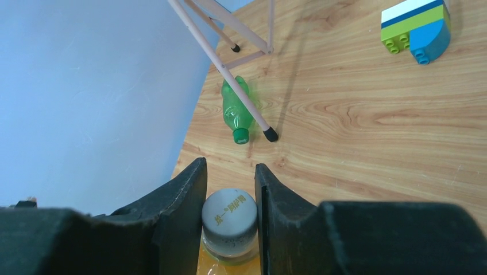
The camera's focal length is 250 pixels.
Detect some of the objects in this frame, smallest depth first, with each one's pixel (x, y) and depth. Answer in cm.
1. toy building block: [429, 42]; 26.7 cm
2. toy building block: [395, 37]; 30.2 cm
3. green plastic bottle: [236, 115]; 48.7 cm

